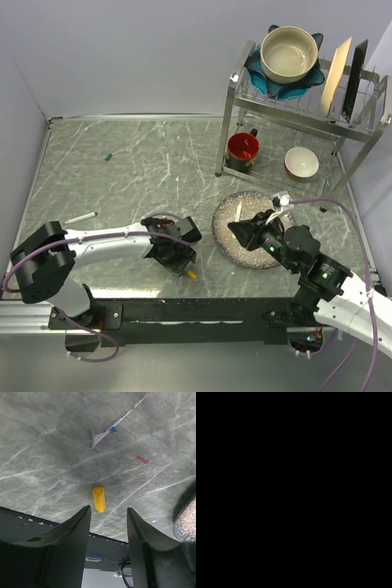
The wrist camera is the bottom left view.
lens-to-yellow cap at (99,499) distance (cm) = 17
